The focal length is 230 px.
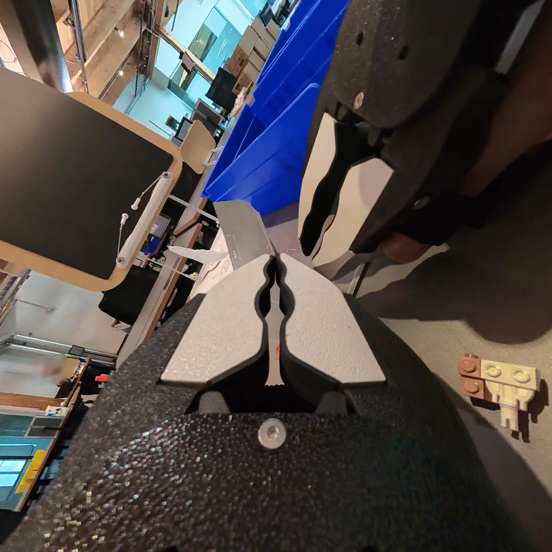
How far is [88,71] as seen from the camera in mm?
4632

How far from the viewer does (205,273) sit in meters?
0.52

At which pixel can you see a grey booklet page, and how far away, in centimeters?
(243, 231), 17.2 centimeters

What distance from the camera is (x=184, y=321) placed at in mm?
82

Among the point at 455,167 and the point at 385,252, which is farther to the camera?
the point at 385,252

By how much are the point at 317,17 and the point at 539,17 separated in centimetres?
33.5

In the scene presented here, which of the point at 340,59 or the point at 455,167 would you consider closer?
the point at 455,167

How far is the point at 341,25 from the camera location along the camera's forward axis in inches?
4.17

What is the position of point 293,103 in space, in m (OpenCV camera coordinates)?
(0.014, -0.136, 0.182)

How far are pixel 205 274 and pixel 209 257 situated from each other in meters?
0.10

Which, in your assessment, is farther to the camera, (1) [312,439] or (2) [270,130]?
(2) [270,130]

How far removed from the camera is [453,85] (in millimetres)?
68

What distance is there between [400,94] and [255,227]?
100 mm

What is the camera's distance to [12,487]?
3723 millimetres

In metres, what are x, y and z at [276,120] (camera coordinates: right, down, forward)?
(0.000, -0.136, 0.202)

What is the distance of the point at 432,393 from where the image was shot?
61 mm

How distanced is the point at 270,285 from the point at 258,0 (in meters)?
7.27

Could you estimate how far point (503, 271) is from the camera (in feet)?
0.39
